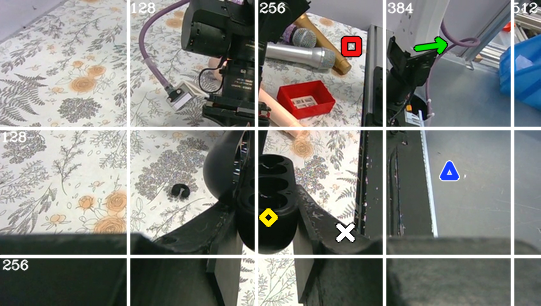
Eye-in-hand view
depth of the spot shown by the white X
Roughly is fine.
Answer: Around 75 millimetres.
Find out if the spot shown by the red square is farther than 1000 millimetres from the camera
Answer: No.
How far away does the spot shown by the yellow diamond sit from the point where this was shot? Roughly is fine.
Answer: Around 96 millimetres.
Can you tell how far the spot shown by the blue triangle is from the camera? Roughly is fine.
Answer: Around 540 millimetres.
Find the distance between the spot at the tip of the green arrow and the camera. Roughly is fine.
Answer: Around 786 millimetres.
